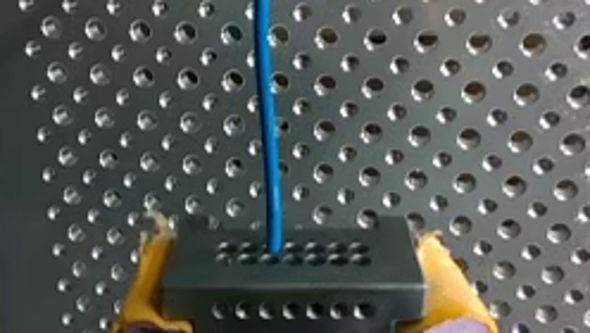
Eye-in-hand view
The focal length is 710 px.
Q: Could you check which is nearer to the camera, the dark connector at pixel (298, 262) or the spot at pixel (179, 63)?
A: the dark connector at pixel (298, 262)
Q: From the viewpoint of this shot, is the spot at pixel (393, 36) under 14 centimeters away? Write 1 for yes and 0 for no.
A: 0
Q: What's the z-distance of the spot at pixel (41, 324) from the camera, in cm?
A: approximately 36.9 centimeters
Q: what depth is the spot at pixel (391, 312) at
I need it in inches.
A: approximately 4.7 inches
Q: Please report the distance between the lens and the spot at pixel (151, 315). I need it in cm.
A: approximately 12.0 centimeters
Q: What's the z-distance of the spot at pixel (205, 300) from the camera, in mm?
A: approximately 118 millimeters
